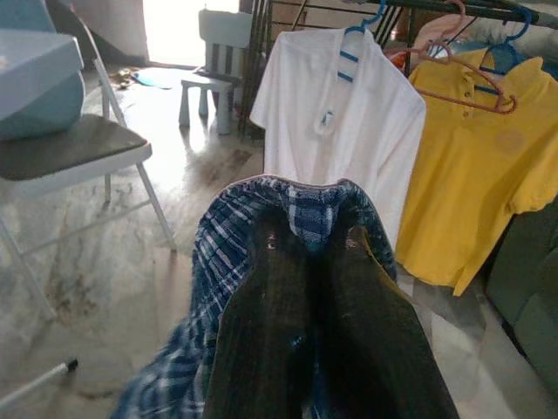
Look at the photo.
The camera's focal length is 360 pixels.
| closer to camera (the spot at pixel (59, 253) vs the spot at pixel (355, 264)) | the spot at pixel (355, 264) |
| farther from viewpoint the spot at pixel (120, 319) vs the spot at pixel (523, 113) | the spot at pixel (120, 319) |
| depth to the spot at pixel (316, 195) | 8.4 centimetres |
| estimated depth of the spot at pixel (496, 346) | 101.9 centimetres |
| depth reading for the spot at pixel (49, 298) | 97.7 centimetres |
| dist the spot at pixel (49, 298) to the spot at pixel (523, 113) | 128.3 centimetres |
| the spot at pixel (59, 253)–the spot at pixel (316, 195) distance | 124.8 centimetres |
